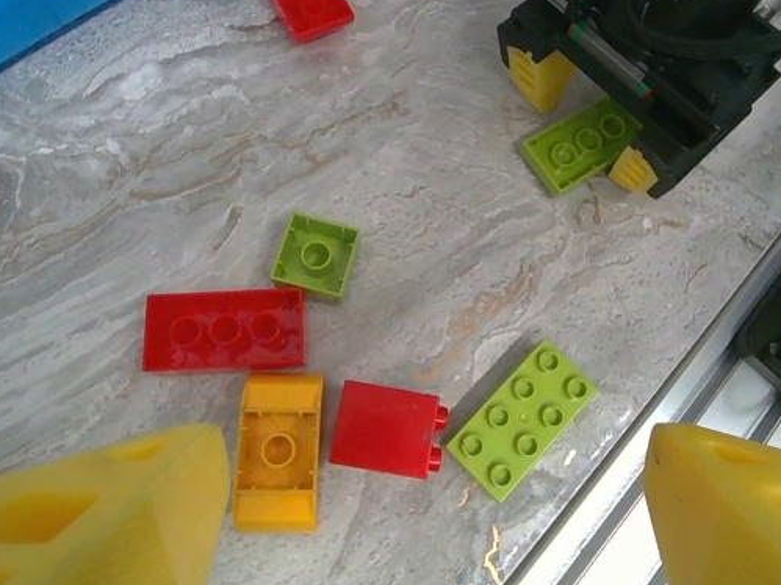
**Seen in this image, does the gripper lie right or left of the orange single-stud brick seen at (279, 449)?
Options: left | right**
right

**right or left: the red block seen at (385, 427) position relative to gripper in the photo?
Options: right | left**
left

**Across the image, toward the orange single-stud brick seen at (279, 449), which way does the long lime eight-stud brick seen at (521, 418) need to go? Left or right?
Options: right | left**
left

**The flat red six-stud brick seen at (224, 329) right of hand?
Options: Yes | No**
No

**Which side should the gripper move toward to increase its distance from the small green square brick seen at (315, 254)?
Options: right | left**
right

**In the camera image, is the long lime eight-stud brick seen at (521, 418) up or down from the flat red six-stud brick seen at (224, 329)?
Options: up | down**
down

